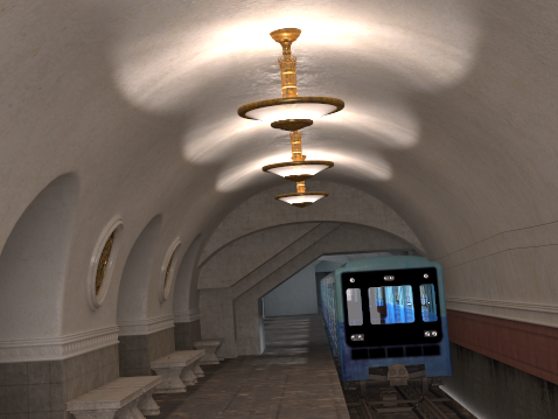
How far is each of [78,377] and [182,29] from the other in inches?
202

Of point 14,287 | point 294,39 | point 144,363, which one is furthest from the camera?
point 144,363

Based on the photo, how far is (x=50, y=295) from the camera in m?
11.5

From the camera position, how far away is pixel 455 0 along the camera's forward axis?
795 cm

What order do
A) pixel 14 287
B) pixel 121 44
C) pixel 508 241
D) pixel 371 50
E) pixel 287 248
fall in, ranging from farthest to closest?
pixel 287 248, pixel 508 241, pixel 14 287, pixel 371 50, pixel 121 44

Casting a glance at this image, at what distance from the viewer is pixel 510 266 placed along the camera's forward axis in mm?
14593

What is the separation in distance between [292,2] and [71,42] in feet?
7.09

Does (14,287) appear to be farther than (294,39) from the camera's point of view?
Yes

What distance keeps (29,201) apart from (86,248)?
3.00 meters

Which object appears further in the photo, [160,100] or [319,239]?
[319,239]

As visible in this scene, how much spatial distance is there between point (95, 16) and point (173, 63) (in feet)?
7.77

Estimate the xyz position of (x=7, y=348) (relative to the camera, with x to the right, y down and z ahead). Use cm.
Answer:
(-300, 153, 1147)

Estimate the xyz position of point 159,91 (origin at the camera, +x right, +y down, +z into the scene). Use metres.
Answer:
(-1.21, -1.19, 10.35)

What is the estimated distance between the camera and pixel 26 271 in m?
11.4

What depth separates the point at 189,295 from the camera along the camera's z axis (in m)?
23.5

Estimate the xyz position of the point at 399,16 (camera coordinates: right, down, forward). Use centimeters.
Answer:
(104, -166, 890)

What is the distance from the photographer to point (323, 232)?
84.1ft

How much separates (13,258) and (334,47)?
4239 millimetres

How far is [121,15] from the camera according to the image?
301 inches

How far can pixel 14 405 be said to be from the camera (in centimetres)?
1142

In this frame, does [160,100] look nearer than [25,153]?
No

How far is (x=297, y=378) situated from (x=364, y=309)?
2.88 metres

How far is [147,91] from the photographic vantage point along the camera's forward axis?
1009 cm
